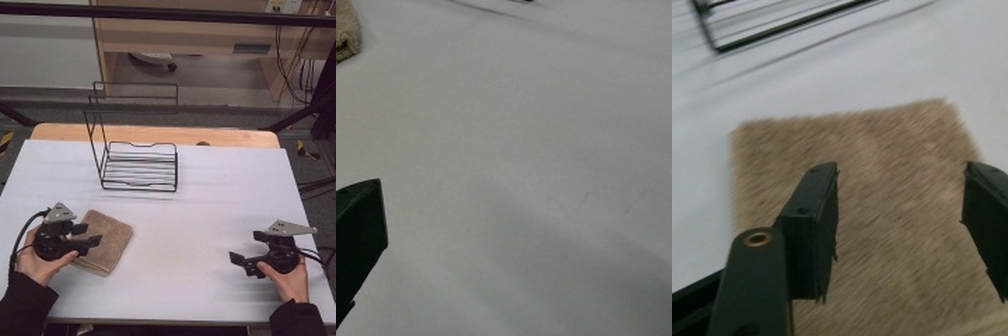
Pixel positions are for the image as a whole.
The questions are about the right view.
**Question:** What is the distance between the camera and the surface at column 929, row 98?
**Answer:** 20 centimetres.

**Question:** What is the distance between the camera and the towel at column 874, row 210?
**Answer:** 14 centimetres.

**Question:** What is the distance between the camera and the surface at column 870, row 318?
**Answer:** 12 centimetres.

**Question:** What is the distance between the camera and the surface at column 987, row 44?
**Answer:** 24 centimetres.

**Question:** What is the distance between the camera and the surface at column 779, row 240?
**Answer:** 7 centimetres.

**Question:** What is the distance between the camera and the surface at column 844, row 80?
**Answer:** 21 centimetres.

